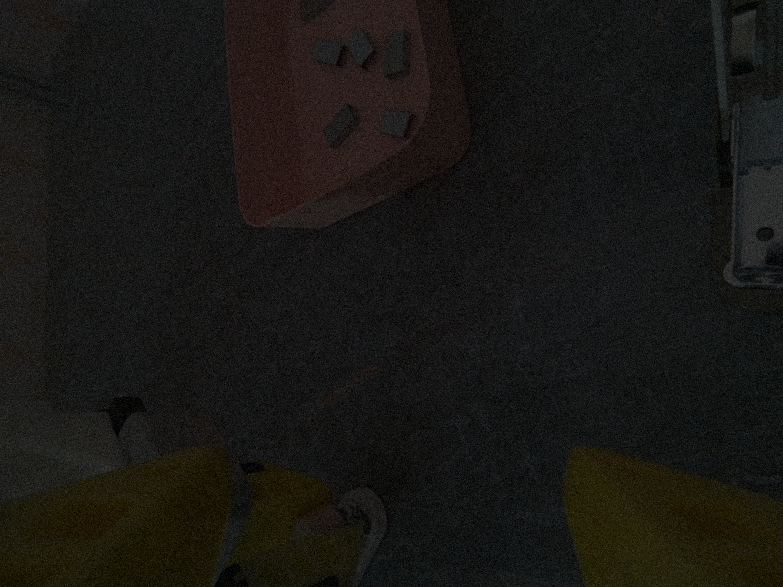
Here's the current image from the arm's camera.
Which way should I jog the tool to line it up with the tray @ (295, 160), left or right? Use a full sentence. Relative to the end effector, the tray @ (295, 160) falls on the left.
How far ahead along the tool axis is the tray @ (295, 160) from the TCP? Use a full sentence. The approach-axis offset between the TCP and the tray @ (295, 160) is 229 mm.
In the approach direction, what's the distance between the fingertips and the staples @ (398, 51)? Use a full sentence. The approach-axis offset between the TCP and the staples @ (398, 51) is 205 mm.
